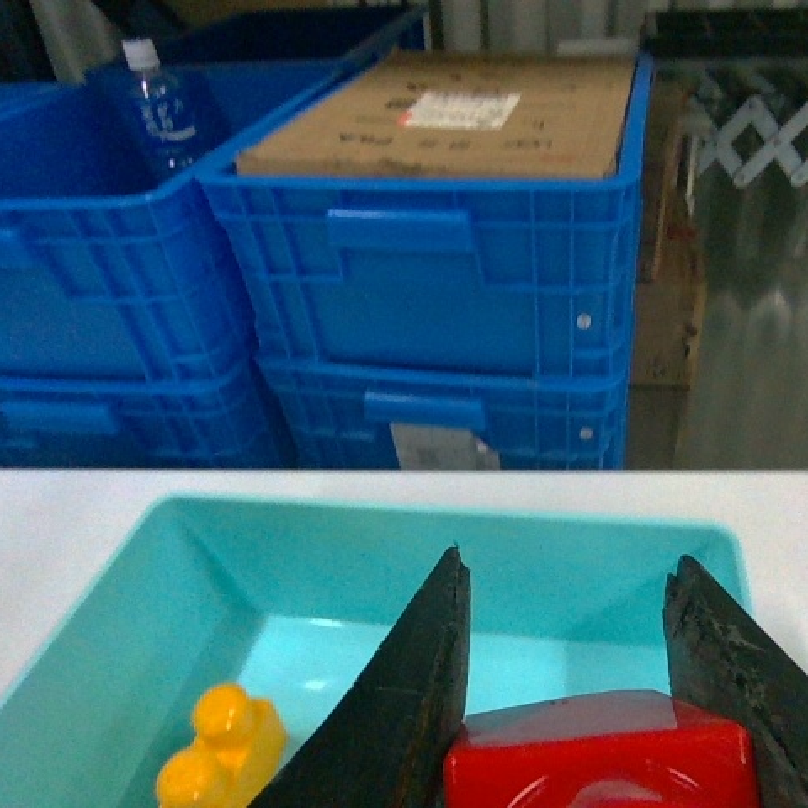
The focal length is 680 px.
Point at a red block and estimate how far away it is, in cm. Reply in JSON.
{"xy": [623, 748], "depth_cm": 6.8}
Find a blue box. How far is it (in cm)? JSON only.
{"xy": [271, 596], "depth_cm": 41.8}
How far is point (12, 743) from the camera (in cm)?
28.6
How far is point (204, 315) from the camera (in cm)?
53.5
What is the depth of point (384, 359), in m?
0.562
